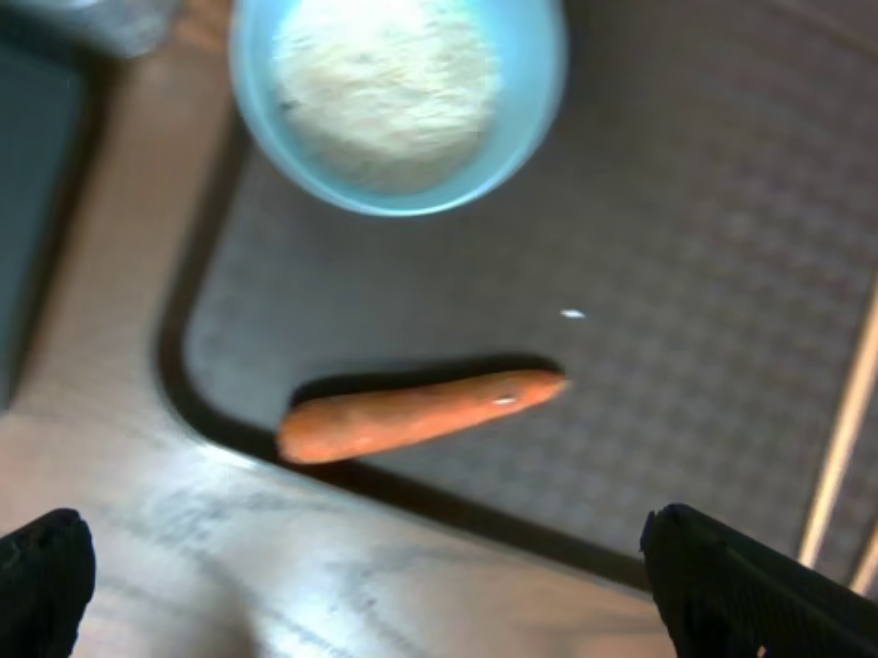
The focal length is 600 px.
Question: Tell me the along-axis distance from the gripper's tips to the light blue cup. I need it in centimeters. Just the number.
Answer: 18.8

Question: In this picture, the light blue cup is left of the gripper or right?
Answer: right

